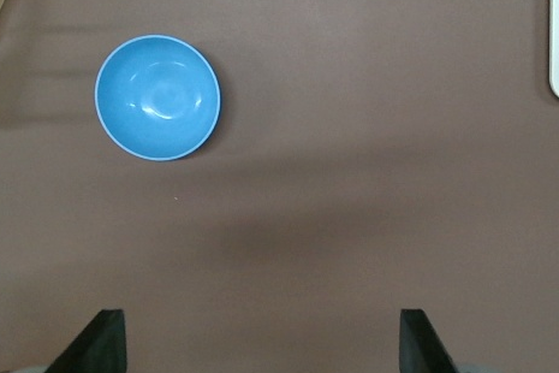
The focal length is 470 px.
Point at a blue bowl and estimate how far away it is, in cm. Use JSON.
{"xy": [158, 90], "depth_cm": 53.7}
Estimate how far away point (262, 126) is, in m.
0.556
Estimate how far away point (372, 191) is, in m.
0.569
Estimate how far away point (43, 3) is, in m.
0.531
